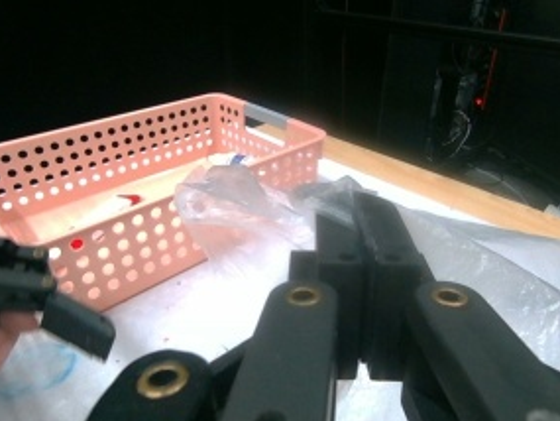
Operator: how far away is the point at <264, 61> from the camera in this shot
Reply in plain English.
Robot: In camera coordinates, the point at <264, 61> has a depth of 1.46 metres.
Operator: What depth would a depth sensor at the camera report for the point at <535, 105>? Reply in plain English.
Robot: The point at <535, 105> appears at a camera distance of 1.63 metres.
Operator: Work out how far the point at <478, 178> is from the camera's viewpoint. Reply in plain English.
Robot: Relative to the camera, the point at <478, 178> sits at a depth of 1.78 metres.
